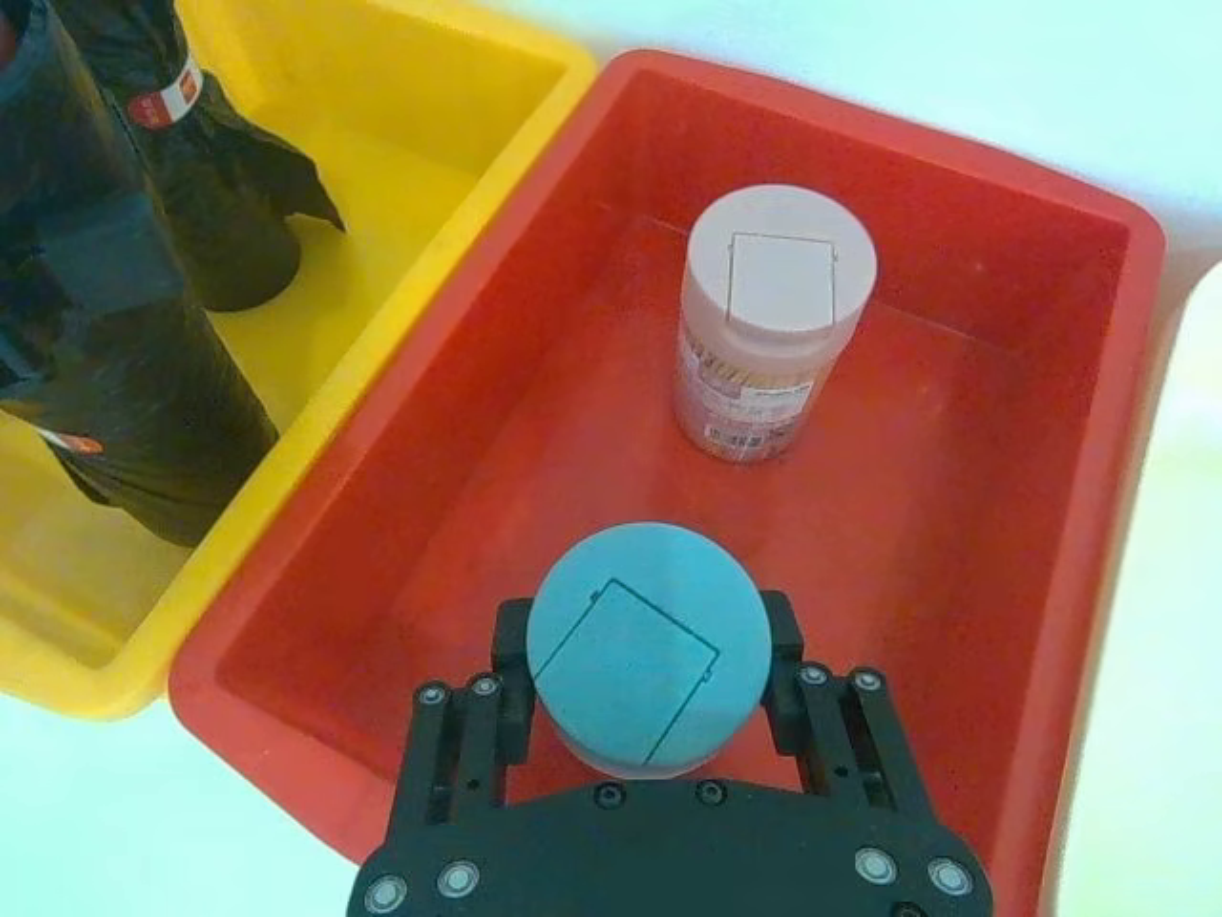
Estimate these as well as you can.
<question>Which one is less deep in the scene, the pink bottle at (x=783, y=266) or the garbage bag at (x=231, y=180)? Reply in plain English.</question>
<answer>Pretty sure it's the pink bottle.</answer>
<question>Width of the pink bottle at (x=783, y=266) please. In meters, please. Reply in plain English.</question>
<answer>About 0.046m.</answer>
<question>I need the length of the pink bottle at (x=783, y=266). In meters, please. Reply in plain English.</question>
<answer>I'd put the pink bottle at (x=783, y=266) at 0.086m.</answer>
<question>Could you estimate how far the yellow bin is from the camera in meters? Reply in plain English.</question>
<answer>That's 0.299m.</answer>
